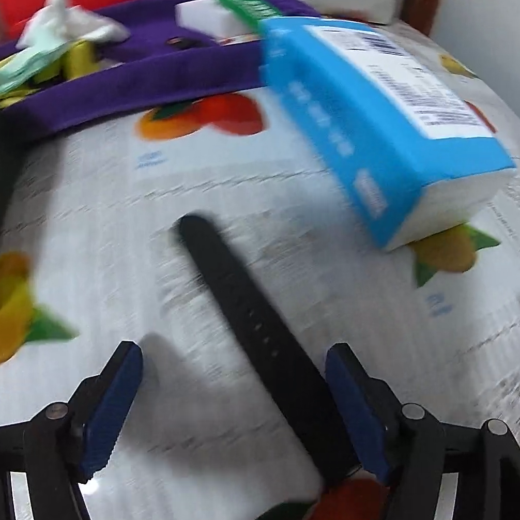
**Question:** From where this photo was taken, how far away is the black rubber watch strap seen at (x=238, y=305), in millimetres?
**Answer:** Estimated at 128 millimetres.

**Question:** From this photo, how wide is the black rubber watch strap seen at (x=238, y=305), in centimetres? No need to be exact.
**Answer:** Approximately 2 centimetres.

